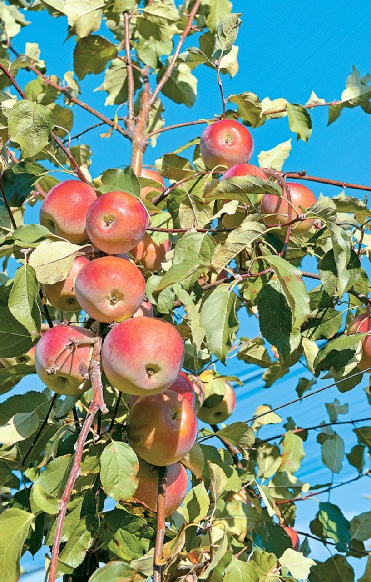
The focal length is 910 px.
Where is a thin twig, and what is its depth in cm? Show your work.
Pixel: (39, 430)
Endpoints: (22, 467), (57, 394)
Apparent size = sqrt((57 - 22)^2 + (467 - 394)^2) = 81 px
Physical size: about 8.9 cm
Distance from the camera = focal length * physical size / apparent size = 910 * 8.9 / 81 = 100.0 cm
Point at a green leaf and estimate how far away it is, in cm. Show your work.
Pixel: (220, 320)
Endpoints: (219, 359), (222, 283)
Apparent size = sqrt((222 - 219)^2 + (359 - 283)^2) = 76 px
Physical size: about 7.5 cm
Distance from the camera = focal length * physical size / apparent size = 910 * 7.5 / 76 = 89.8 cm
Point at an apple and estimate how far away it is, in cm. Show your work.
Pixel: (142, 355)
Endpoints: (104, 370), (182, 339)
Apparent size = sqrt((182 - 104)^2 + (370 - 339)^2) = 84 px
Physical size: about 8.2 cm
Distance from the camera = focal length * physical size / apparent size = 910 * 8.2 / 84 = 88.8 cm
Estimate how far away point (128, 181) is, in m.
1.028
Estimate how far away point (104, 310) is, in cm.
91.9
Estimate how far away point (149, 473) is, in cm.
98.0
